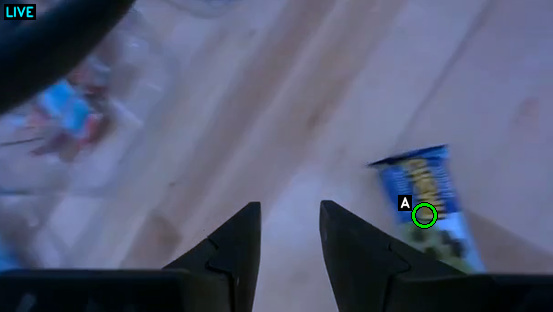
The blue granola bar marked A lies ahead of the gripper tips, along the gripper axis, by 0.04 m.
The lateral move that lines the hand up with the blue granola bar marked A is 0.07 m right.
